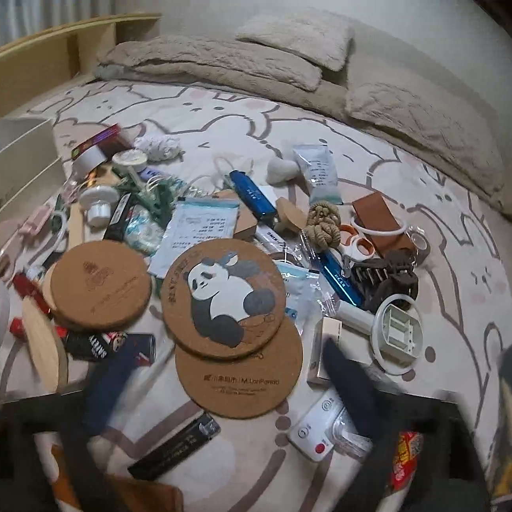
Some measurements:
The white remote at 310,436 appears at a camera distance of 14.9 cm.
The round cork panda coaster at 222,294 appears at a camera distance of 18.6 cm.
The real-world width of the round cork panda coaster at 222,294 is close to 9.6 cm.
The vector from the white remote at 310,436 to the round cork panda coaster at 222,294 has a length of 13.4 cm.
